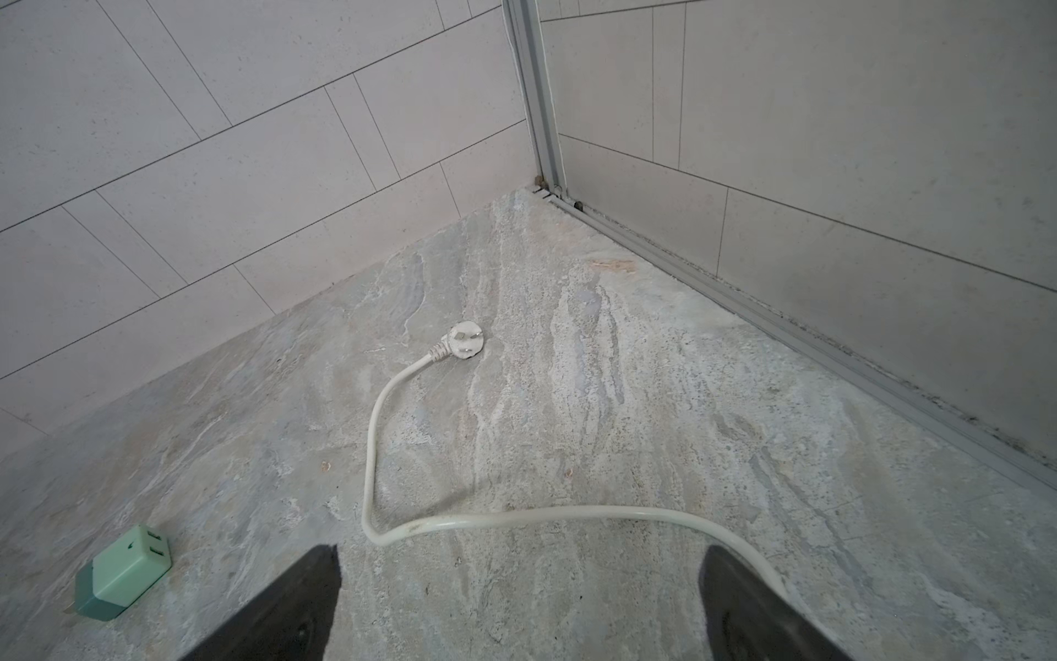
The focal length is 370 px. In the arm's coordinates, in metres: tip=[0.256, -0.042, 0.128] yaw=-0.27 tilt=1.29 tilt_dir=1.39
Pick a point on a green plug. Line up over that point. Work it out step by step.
Green plug: at (119, 574)
Going straight down, the gripper lands: below the picture
Gap right in the picture ≈ -0.317 m
Gap up in the picture ≈ 0.062 m
Picture right, in the arm's axes = (cos(yaw), sin(yaw)) = (cos(-0.27), sin(-0.27)) = (0.964, -0.267)
Picture up, in the arm's axes = (-sin(yaw), cos(yaw)) = (0.267, 0.964)
Move = gap right × picture right + gap up × picture up = -0.317 × (0.964, -0.267) + 0.062 × (0.267, 0.964) = (-0.289, 0.144) m
Target = tip + move = (0.256, -0.042) + (-0.289, 0.144) = (-0.033, 0.102) m
Length of the move = √((-0.289)² + 0.144²) = 0.323 m
Lined up before the move (within 0.02 m)? 0.323 ≥ 0.02, so no
